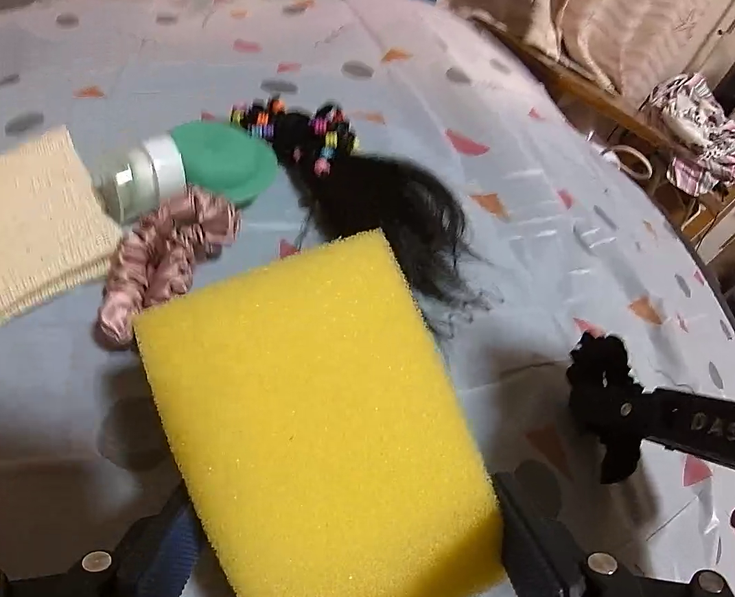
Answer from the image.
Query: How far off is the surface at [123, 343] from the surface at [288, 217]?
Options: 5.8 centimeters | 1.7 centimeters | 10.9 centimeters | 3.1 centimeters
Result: 10.9 centimeters
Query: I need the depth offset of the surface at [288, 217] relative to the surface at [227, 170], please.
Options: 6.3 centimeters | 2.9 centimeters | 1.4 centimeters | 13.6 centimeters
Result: 2.9 centimeters
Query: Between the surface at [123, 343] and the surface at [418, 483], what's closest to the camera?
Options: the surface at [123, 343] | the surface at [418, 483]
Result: the surface at [418, 483]
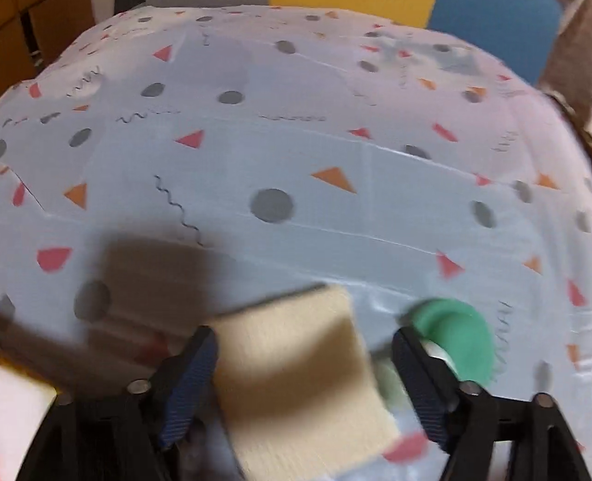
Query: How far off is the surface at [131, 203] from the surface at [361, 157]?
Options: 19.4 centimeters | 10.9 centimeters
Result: 19.4 centimeters
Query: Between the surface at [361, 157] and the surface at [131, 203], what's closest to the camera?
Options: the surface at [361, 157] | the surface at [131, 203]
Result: the surface at [131, 203]
